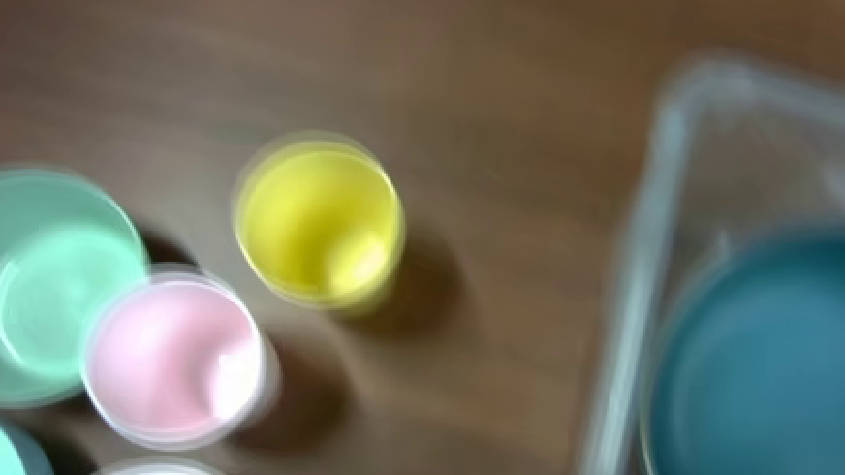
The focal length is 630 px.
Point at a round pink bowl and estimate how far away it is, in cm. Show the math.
Location: (179, 373)
Endpoints: (99, 412), (249, 316)
Span in pixels = √((249 - 99)² + (412 - 316)²) = 178 px
True span ≈ 9.2 cm
Distance = focal length · true span / span in pixels = 630 · 9.2 / 178 = 32.6 cm
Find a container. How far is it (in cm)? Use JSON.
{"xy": [20, 253], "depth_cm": 36.0}
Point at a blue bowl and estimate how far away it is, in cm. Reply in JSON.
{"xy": [838, 406], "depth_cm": 36.7}
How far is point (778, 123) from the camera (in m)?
0.295
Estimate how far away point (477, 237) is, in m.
0.391
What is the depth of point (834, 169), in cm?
31.7
